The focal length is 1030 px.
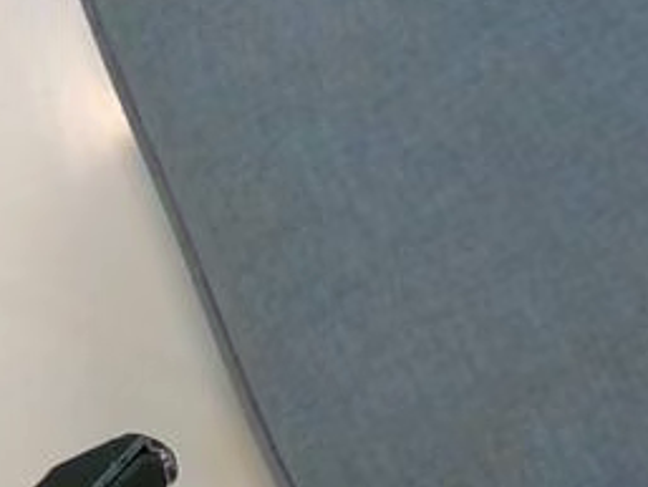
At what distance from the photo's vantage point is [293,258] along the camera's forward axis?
0.945 ft

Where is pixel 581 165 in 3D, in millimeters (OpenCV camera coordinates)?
(65, -20, 261)

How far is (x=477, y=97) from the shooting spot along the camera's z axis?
28.2 cm

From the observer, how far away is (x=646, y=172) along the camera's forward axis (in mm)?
254

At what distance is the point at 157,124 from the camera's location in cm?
33.3

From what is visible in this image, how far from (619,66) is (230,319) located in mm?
126

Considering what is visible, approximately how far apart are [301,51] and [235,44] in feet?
0.079

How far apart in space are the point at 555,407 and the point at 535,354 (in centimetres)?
1.4

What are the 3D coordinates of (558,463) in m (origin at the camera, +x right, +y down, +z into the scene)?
(0.055, 0.052, 0.235)

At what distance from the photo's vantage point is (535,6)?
11.32 inches

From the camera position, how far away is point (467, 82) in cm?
28.6

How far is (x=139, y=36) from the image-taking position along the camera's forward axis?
347mm

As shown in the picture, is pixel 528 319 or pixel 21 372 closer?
pixel 528 319

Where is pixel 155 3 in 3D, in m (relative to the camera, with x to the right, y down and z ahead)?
(-0.054, -0.077, 0.349)

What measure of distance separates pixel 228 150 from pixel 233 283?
1.71 inches

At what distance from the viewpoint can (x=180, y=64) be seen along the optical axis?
33.6cm

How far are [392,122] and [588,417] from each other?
0.102m

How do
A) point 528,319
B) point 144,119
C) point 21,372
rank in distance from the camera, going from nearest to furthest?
point 528,319
point 144,119
point 21,372

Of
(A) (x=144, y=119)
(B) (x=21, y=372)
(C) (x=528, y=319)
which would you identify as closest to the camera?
(C) (x=528, y=319)

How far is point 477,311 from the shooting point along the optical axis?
0.256 m

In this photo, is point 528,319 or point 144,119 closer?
point 528,319

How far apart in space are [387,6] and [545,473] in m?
0.147
